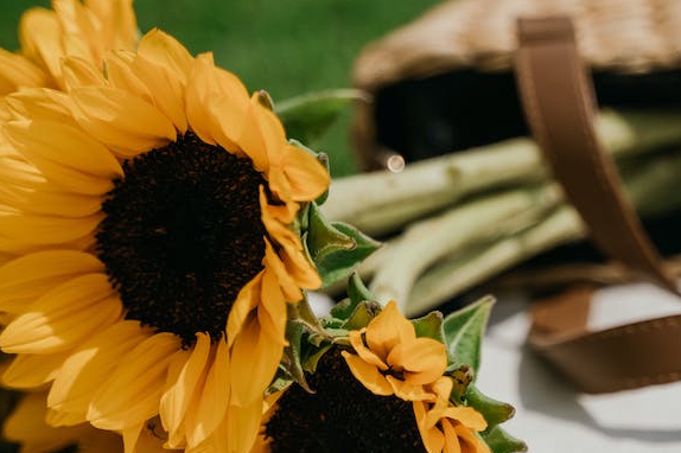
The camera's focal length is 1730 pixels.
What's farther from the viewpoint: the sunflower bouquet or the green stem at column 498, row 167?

The green stem is farther.

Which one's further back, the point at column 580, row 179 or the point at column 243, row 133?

The point at column 580, row 179, it's more distant.

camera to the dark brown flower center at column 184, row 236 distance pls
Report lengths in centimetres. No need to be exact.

Approximately 49 centimeters.

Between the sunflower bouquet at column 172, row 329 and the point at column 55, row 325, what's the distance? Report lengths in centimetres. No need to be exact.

My estimate is 3 centimeters.

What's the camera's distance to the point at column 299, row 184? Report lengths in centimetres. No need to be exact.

I'd estimate 47 centimeters.

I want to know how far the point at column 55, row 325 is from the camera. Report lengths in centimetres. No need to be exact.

It's roughly 50 centimeters from the lens.

